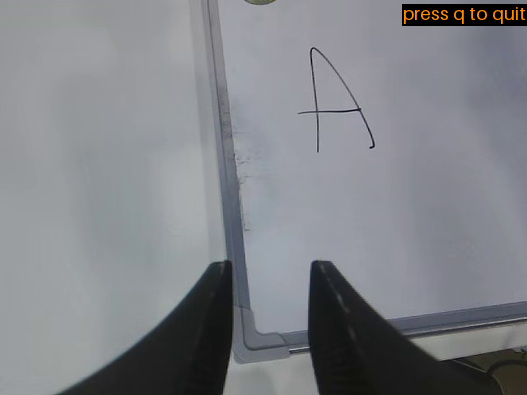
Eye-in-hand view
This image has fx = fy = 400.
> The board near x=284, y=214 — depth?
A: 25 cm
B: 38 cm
B: 38 cm
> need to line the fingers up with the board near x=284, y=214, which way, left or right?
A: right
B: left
A: right
